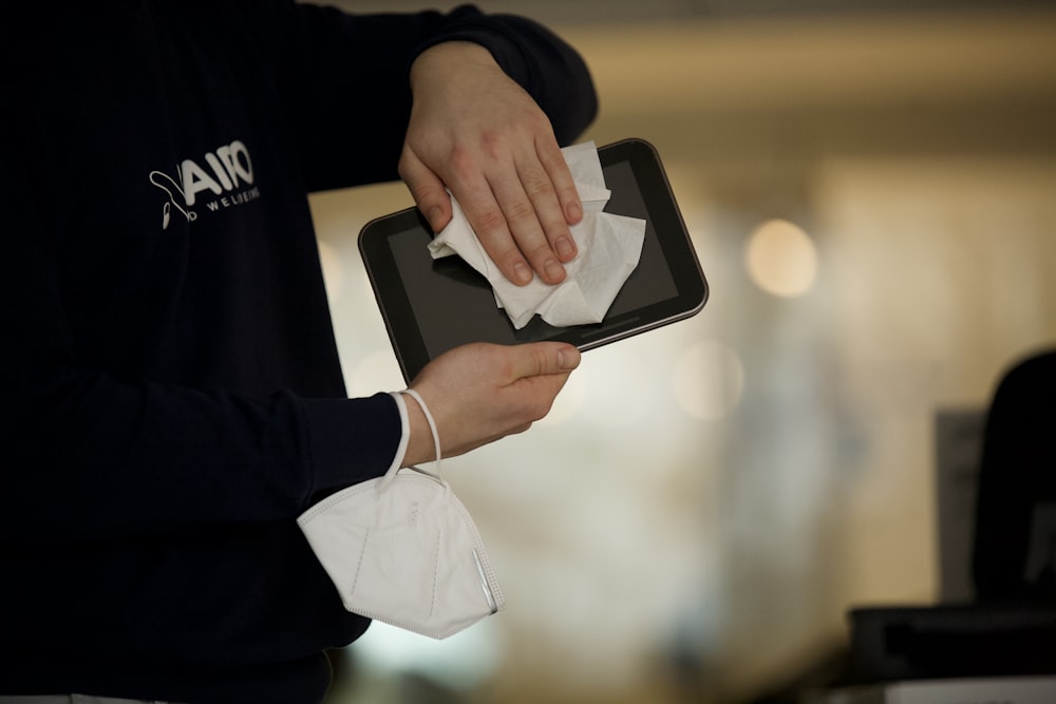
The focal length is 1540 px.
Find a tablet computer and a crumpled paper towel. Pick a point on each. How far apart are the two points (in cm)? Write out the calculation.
Tablet computer: at (470, 298), depth ≈ 98.0 cm
Crumpled paper towel: at (583, 272), depth ≈ 96.7 cm
Gap in the image plane ≈ 7.3 cm
Depth gap = 98.0 - 96.7 = 1.3 cm
Distance = sqrt(gap in the image plane^2 + depth gap^2) = sqrt(7.3^2 + 1.3^2) = 7.4 cm
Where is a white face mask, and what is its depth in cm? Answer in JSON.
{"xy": [404, 550], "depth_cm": 90.1}
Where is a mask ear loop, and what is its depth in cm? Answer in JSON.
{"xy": [435, 443], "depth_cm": 90.2}
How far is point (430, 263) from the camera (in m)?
0.99
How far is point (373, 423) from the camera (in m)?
0.88
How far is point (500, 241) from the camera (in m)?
0.95
